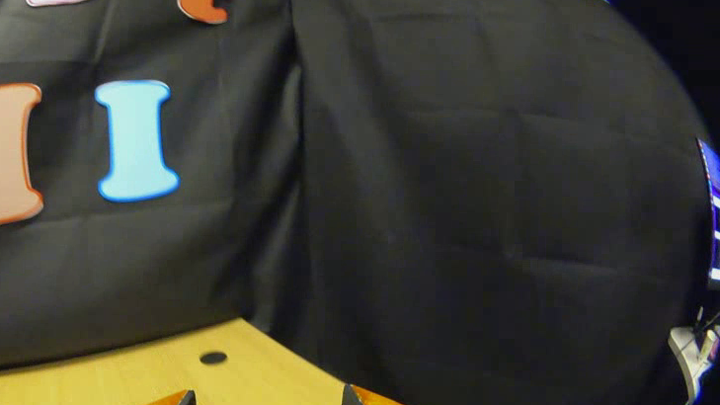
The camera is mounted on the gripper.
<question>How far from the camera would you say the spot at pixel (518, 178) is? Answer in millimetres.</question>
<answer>around 673 mm</answer>
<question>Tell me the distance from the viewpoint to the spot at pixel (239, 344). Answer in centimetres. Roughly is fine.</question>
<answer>around 57 cm</answer>
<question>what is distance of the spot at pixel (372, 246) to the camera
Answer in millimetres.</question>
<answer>around 855 mm</answer>
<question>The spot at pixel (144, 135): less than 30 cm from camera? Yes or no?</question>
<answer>no</answer>
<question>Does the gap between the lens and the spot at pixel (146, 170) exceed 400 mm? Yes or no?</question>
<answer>yes</answer>
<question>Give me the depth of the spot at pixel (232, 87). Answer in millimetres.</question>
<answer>around 782 mm</answer>
